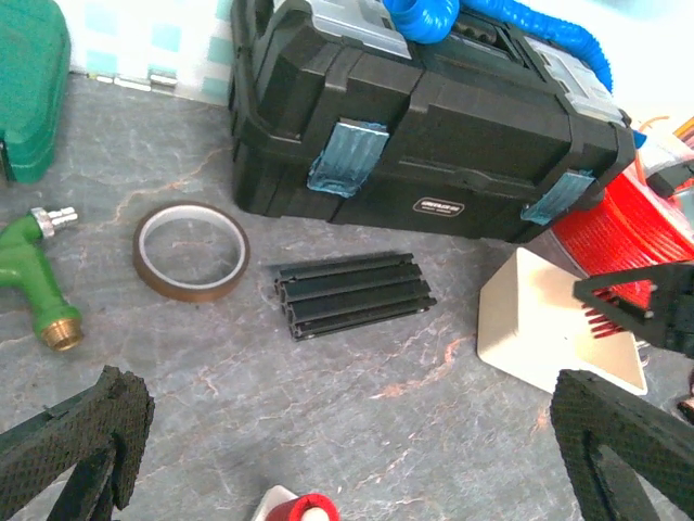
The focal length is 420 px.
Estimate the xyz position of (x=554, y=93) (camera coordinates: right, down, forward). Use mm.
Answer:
(178, -175, 409)

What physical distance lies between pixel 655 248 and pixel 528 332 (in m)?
0.276

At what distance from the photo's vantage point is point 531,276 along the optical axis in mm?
442

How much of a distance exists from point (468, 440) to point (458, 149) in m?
0.255

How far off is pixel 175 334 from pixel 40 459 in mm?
271

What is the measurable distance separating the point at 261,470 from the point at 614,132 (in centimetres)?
44.8

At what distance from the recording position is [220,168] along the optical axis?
425 mm

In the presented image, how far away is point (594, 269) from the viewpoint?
1.948ft

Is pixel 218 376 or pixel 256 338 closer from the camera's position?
pixel 218 376

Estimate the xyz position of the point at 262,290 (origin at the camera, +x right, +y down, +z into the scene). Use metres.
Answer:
(-0.090, 0.012, 0.372)

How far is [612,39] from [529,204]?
306 millimetres

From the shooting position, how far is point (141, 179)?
37.9 cm

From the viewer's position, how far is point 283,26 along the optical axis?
292mm

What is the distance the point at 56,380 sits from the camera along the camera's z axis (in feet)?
0.890

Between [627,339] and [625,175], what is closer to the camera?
[627,339]

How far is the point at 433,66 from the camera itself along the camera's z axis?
33.3 centimetres

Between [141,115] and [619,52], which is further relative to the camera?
[619,52]

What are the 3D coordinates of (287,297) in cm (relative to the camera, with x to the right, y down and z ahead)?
(-6.6, 1.8, 35.7)

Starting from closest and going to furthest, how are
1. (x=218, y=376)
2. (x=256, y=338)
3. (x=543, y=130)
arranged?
1. (x=218, y=376)
2. (x=256, y=338)
3. (x=543, y=130)

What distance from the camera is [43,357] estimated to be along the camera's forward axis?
0.275 metres

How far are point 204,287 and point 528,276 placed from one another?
1.011 ft

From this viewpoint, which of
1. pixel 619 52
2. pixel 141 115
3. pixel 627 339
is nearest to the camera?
pixel 141 115

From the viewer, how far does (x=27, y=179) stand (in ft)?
1.062
